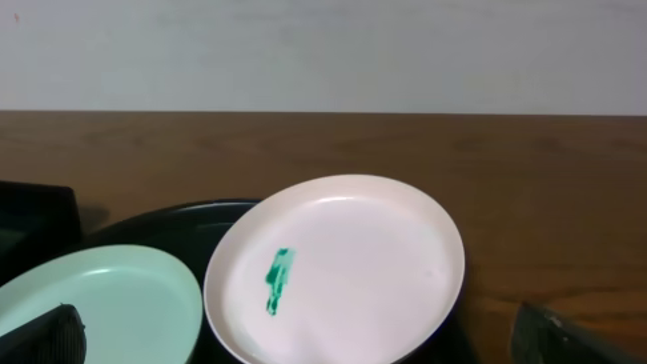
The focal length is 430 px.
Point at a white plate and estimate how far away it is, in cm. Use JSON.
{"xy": [368, 232], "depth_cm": 33.7}
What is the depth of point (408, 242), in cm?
31.8
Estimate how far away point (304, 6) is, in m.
0.555
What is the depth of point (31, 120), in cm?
74.0
